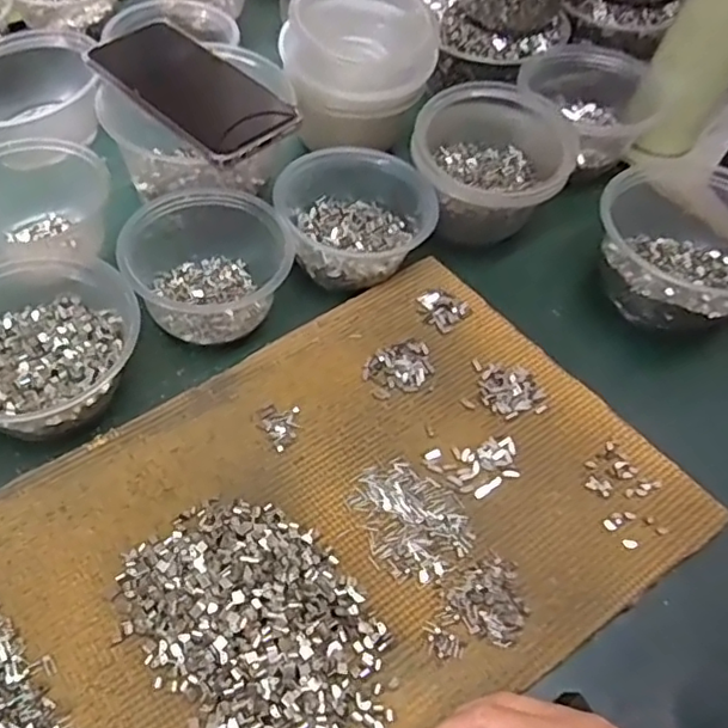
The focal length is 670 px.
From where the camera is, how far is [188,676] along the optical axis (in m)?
0.32

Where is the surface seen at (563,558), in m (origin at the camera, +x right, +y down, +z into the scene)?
(0.113, 0.114, 0.398)

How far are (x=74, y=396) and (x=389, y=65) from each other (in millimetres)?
363

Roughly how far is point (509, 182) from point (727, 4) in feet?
0.67

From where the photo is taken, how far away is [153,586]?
0.34m

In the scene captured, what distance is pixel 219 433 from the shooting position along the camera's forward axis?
0.42 metres

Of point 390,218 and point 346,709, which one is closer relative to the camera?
point 346,709

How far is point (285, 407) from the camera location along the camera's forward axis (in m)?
0.44

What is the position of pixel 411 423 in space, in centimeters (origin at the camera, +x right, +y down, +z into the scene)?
(2.9, 4.0, 44.4)

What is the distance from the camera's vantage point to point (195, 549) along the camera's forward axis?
35.9cm

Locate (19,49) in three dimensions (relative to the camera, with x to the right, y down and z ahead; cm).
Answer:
(-28.8, -26.0, 56.2)

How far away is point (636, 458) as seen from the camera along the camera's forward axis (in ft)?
1.46

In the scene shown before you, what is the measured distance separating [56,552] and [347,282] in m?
0.27

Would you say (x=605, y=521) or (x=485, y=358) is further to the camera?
(x=485, y=358)

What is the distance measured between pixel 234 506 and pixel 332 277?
0.19 meters

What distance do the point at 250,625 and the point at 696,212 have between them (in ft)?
1.64

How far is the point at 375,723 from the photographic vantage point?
1.054 ft

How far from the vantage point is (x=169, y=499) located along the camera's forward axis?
1.278 feet

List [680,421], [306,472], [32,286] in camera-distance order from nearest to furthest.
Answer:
[306,472] < [32,286] < [680,421]

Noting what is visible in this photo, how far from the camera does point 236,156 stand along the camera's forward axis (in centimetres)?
45.9

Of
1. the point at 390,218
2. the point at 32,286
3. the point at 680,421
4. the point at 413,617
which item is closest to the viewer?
the point at 413,617

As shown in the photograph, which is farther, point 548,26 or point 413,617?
point 548,26

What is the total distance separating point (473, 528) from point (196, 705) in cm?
18.7
